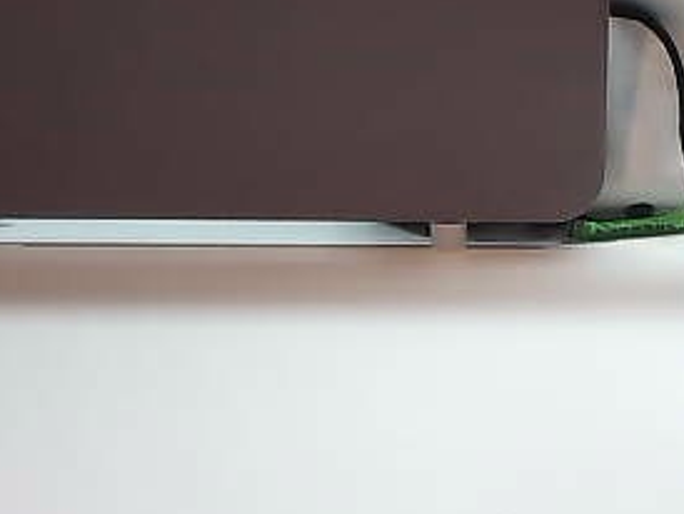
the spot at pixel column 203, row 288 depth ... 69.0 centimetres.
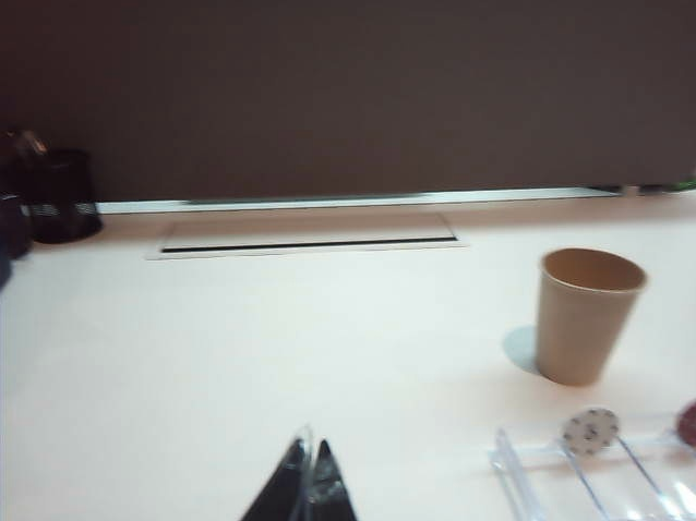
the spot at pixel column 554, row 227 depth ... 66.3 centimetres.
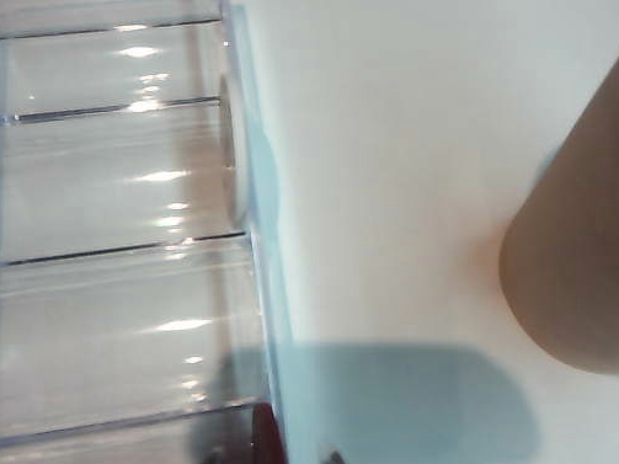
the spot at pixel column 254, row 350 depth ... 14.2 centimetres.
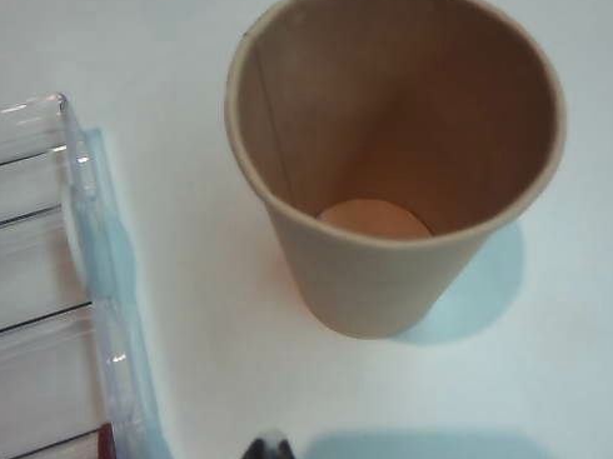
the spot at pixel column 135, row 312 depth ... 20.4 centimetres.
